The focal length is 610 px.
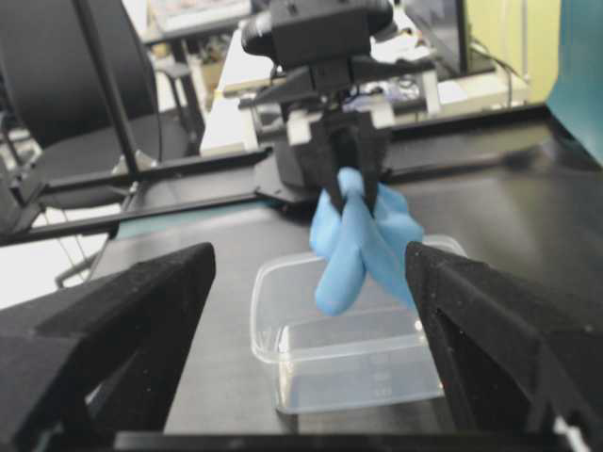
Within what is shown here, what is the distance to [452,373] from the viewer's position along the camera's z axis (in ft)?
0.404

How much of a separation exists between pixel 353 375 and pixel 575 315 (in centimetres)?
38.6

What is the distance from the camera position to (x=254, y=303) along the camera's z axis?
0.498m

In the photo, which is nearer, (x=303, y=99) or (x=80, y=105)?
(x=303, y=99)

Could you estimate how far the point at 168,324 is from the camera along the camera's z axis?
0.130m

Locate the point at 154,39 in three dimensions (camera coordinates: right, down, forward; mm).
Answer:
(-475, -647, 2022)

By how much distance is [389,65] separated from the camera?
1.379 ft

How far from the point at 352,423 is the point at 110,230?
0.455 m

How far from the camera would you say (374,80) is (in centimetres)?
42.2

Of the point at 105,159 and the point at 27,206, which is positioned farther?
the point at 105,159

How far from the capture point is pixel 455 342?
0.419ft

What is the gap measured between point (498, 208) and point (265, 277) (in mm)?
311

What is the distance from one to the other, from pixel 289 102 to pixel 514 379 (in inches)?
14.85

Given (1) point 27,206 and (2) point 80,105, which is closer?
(1) point 27,206

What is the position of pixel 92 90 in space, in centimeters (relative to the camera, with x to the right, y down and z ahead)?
(-57.6, -40.5, 172.0)

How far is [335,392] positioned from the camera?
47.5cm

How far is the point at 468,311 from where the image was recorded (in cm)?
11.0

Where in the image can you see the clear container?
[352,351]

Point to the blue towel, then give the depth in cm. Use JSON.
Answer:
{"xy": [358, 248], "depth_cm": 39.2}
